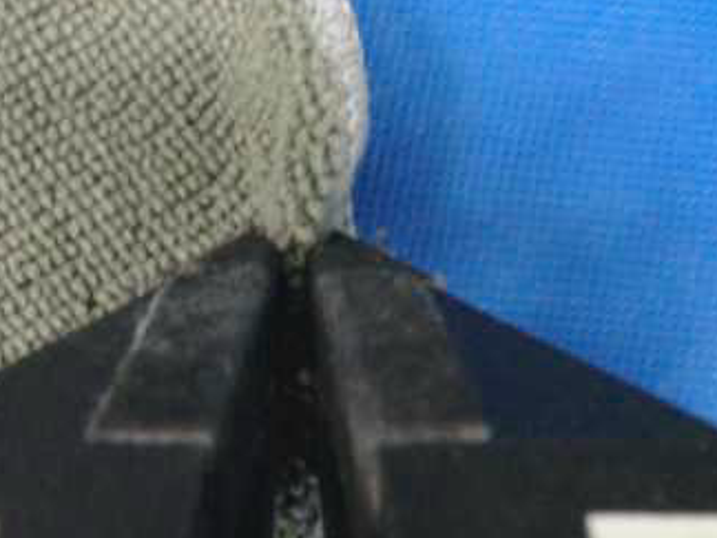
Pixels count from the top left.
Input: How far into the scene is the spot at pixel column 430, row 224, counting from the camera (mm)? Tell me briefly.
Output: 161 mm or so.
Input: How far do you reckon the spot at pixel column 695, row 83 is from the spot at pixel column 105, row 299 (mm)? Tell me briefly.
Output: Somewhere around 70 mm.
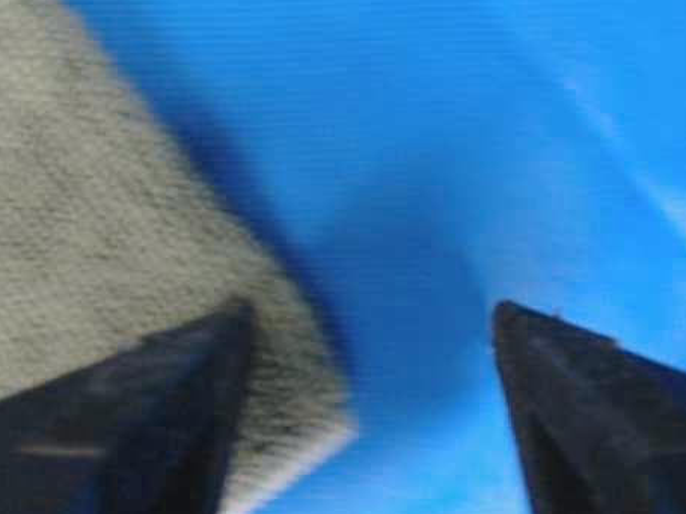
Input: How far into the scene is the spot at pixel column 91, row 146, counting from the camera (mm)? Tell me briefly.
Output: 160 mm or so.
Input: How far do you reckon the spot at pixel column 643, row 380 is from the spot at pixel column 670, row 508 (mm)? Tell me briefly.
Output: Somewhere around 32 mm.
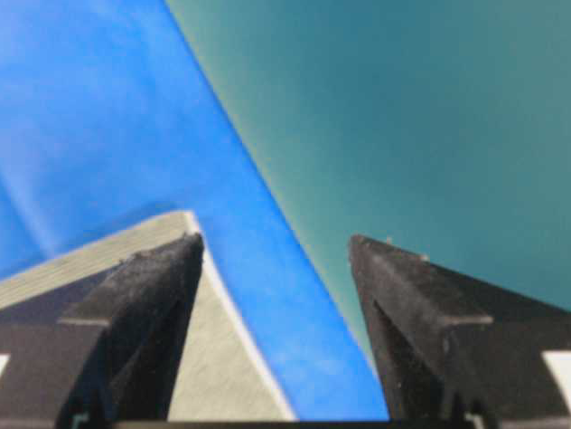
Input: How far into the scene is the spot at pixel column 166, row 133, counting from the camera (mm)? Tell me briefly.
Output: 364 mm or so.
Input: How far do you reckon the spot at pixel column 204, row 92 is from the spot at pixel column 166, row 133 (mm)? Tell me briefly.
Output: Somewhere around 40 mm.
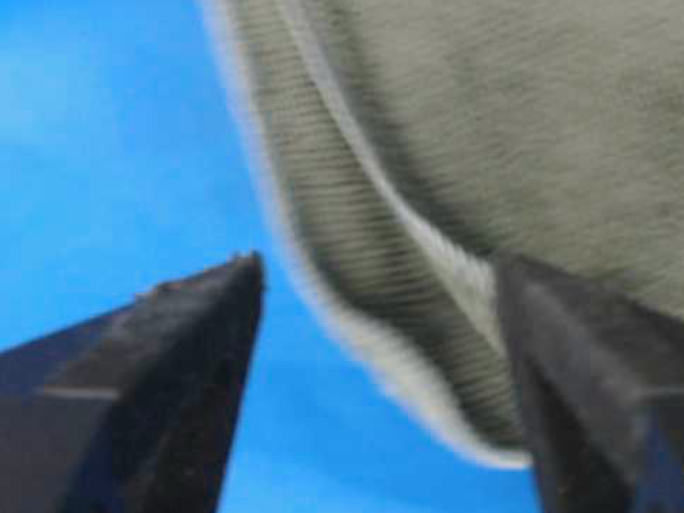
Input: How far into the scene is the spot at pixel column 12, row 378, counting from the camera (mm)? Tell me briefly.
Output: 94 mm or so.
Input: How far do you reckon the spot at pixel column 78, row 395 is from the spot at pixel column 653, row 434 (mm)? Tell me briefly.
Output: Somewhere around 53 mm.
